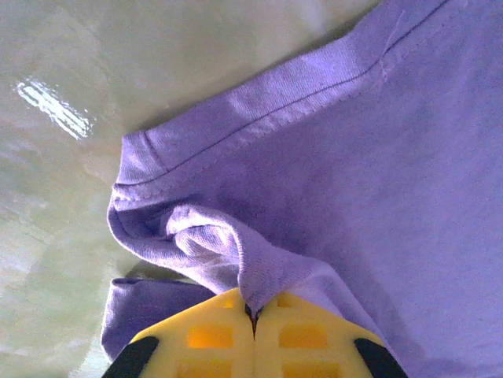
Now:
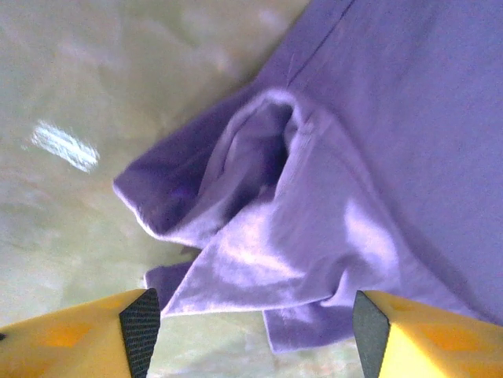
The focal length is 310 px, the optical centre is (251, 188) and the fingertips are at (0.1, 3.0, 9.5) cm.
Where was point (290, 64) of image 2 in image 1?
[396, 24]
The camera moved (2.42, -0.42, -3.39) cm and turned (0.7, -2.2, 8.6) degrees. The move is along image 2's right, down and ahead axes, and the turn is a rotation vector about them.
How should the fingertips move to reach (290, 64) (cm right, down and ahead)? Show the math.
Same point in image 1: (396, 24)
Lens distortion: small
With the camera's turn undone = (396, 24) rotated by (-0.7, 2.2, -8.6) degrees = (383, 5)
Shift in x = 383 - 290 = 93 px
Pixels from centre = 383 - 251 = 132 px
Depth = (focal length × move right - pixels from centre × move ahead) / shift = (310 × 2.42 - 132 × (-3.39)) / 93 = (750.2 - (-447.48)) / 93 = 1197.68 / 93 = 12.9 cm
Right of the camera = (x - centre x) × depth / focal length = (290 - 251) × 12.9 / 310 = 1.6 cm
Down from the camera = (y - centre y) × depth / focal length = (64 - 188) × 12.9 / 310 = -5.2 cm
Offset = (right, down, depth) - fingertips = (1.6, -5.2, 12.9) - (0.1, 3.0, 9.5) = (1.5, -8.2, 3.4) cm
Between the fingers? no
